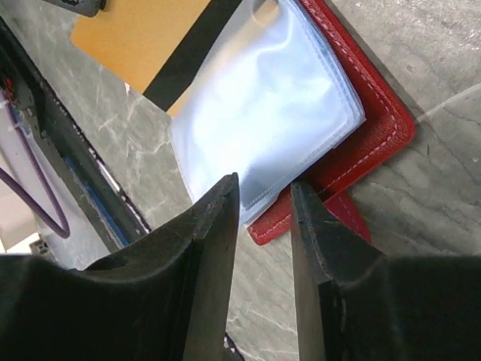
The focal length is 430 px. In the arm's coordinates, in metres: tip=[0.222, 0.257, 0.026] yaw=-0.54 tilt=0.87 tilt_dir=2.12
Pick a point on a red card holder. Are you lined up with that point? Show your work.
Red card holder: pixel (375, 119)
Where the gripper would land if lowered vertically: (263, 185)
Gap right in the picture ~ 0.035 m
Gap up in the picture ~ 0.034 m
Picture right, in the arm's axes = (cos(yaw), sin(yaw)) = (cos(-0.54), sin(-0.54)) = (0.858, -0.514)
Picture up, in the arm's axes = (-sin(yaw), cos(yaw)) = (0.514, 0.858)
Move = gap right * picture right + gap up * picture up = 0.035 * (0.858, -0.514) + 0.034 * (0.514, 0.858) = (0.048, 0.011) m
New position = tip + move = (0.222, 0.257) + (0.048, 0.011) = (0.270, 0.268) m
Distance to move = sqrt(0.048**2 + 0.011**2) = 0.049 m
Lined up (within 0.02 m)? 0.049 >= 0.02, so no
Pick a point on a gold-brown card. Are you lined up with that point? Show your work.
Gold-brown card: pixel (152, 8)
Where the gripper would land if lowered vertically: (263, 185)
Gap right in the picture ~ -0.047 m
Gap up in the picture ~ 0.055 m
Picture right, in the arm's axes = (cos(yaw), sin(yaw)) = (cos(-0.54), sin(-0.54)) = (0.858, -0.514)
Picture up, in the arm's axes = (-sin(yaw), cos(yaw)) = (0.514, 0.858)
Move = gap right * picture right + gap up * picture up = -0.047 * (0.858, -0.514) + 0.055 * (0.514, 0.858) = (-0.012, 0.071) m
New position = tip + move = (0.222, 0.257) + (-0.012, 0.071) = (0.210, 0.328) m
Distance to move = sqrt((-0.012)**2 + 0.071**2) = 0.072 m
Lined up (within 0.02 m)? 0.072 >= 0.02, so no
